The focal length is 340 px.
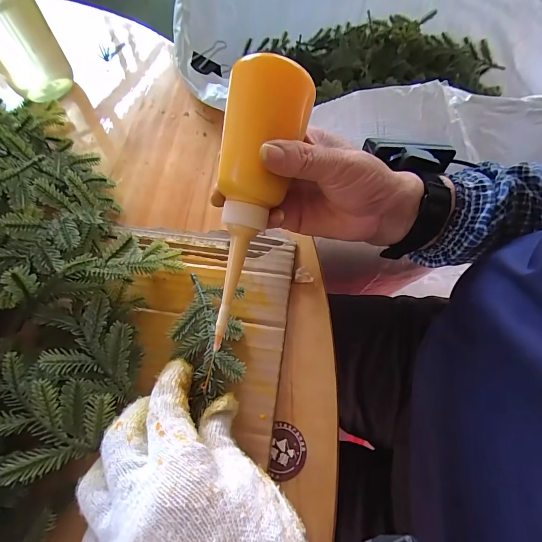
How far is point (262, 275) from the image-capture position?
28.1cm

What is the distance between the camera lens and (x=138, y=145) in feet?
1.20

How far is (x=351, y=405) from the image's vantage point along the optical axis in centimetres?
39.2

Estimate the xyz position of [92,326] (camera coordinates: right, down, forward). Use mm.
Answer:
(-114, 36, 221)

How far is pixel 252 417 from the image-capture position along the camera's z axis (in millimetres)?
230

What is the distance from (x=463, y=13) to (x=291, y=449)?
26.96 inches

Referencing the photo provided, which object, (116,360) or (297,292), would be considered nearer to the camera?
(116,360)

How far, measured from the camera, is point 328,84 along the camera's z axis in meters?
0.47

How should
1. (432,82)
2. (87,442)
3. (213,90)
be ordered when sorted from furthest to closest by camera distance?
1. (213,90)
2. (432,82)
3. (87,442)

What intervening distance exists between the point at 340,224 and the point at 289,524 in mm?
187

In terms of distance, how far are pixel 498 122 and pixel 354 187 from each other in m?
0.26

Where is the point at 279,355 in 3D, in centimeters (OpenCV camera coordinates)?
(0.6, 6.1, 24.9)

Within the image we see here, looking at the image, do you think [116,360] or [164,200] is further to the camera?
[164,200]

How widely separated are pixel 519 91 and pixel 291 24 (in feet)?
1.46

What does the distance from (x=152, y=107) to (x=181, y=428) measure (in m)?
0.36

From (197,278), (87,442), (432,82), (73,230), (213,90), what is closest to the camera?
(87,442)

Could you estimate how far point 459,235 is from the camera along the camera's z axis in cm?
27.3

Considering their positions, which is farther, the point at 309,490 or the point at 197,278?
the point at 197,278

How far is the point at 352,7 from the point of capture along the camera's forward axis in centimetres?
70.7

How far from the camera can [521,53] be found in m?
0.52

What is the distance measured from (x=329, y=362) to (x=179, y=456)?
0.424 ft

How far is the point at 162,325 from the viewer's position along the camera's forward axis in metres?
0.26

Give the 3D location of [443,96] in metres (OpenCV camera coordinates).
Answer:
(0.157, -0.159, 0.313)
